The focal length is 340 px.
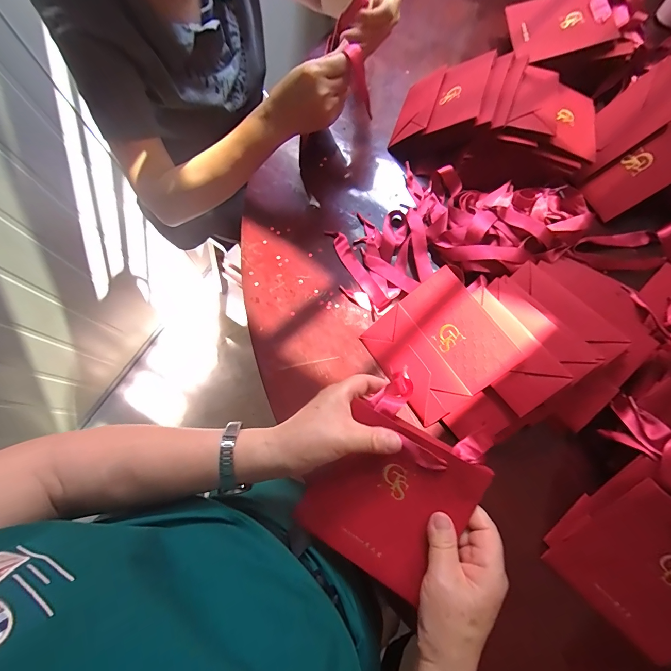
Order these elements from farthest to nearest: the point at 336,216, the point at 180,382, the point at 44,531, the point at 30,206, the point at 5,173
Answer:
the point at 180,382, the point at 30,206, the point at 5,173, the point at 336,216, the point at 44,531

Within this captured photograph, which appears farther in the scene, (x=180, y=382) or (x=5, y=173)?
(x=180, y=382)

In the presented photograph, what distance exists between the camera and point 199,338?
4.914ft

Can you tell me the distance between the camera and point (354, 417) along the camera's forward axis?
317 millimetres

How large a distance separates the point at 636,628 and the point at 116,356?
1505 mm

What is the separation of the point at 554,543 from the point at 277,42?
0.982 meters

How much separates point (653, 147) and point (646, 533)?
497 mm

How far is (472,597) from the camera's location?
26.3cm

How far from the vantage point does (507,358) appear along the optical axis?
0.381 meters

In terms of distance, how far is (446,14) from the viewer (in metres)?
0.688

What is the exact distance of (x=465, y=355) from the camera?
399mm

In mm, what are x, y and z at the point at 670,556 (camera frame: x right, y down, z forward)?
(324, 214, 332)

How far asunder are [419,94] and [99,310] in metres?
1.150

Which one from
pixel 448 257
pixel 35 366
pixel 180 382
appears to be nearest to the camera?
pixel 448 257

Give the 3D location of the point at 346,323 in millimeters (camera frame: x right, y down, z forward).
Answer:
(14, -16, 461)

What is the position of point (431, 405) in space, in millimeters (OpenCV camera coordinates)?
(114, 84, 410)

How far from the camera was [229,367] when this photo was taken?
1352 mm

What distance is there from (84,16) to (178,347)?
118.3 cm

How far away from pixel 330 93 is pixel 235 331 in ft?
3.811

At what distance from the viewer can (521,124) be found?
462mm

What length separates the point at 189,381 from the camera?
5.003ft

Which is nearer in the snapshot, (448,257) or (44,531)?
(44,531)

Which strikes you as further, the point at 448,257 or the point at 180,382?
the point at 180,382
